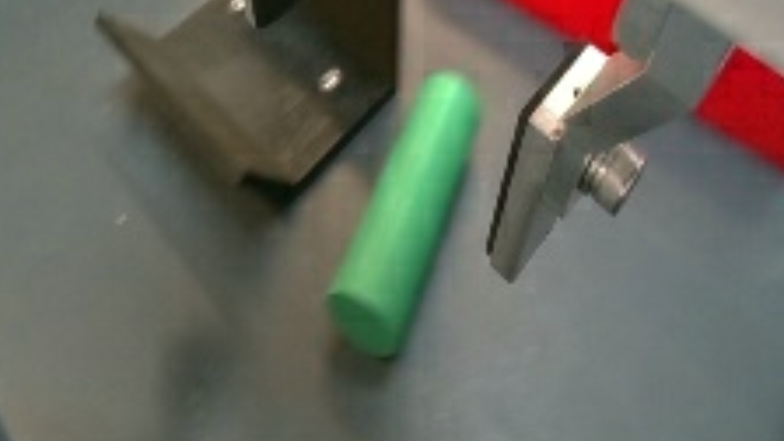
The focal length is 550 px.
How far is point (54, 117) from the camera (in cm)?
29.8
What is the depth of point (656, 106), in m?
0.09
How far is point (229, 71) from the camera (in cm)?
30.0
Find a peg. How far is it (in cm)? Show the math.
Position in the image: (407, 211)
Opposite edges: (374, 199), (446, 226)
Apparent size = sqrt((446 - 374)**2 + (226 - 199)**2) = 77 px
Real size ~ 3.3 cm
Distance = focal length * real size / apparent size = 550 * 3.3 / 77 = 23.6 cm
